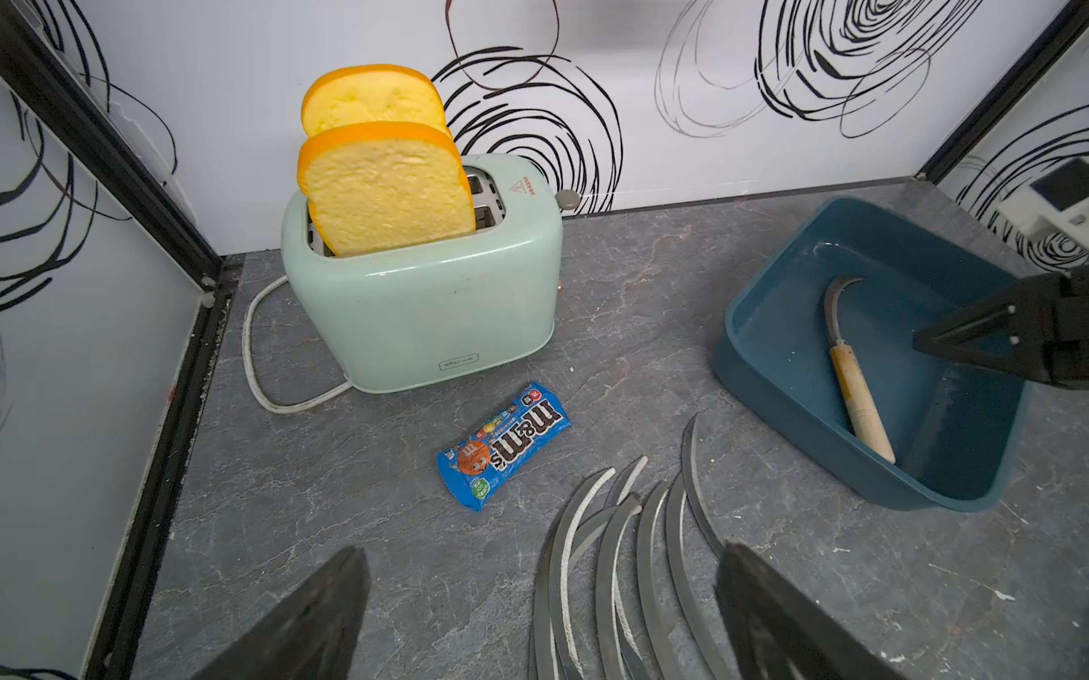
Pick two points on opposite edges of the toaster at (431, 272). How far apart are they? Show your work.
Actual size ≈ 20.5 cm
Endpoints: (300, 301), (560, 245)
Apparent size = sqrt((560 - 300)^2 + (301 - 245)^2) = 266 px
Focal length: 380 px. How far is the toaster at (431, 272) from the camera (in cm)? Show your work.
Depth = focal length * actual size / apparent size = 380 * 20.5 / 266 = 29.3 cm
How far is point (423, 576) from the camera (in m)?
0.31
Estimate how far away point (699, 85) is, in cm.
50.2
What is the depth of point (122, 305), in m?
0.39
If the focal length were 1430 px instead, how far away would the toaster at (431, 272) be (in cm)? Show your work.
Depth = focal length * actual size / apparent size = 1430 * 20.5 / 266 = 110.2 cm
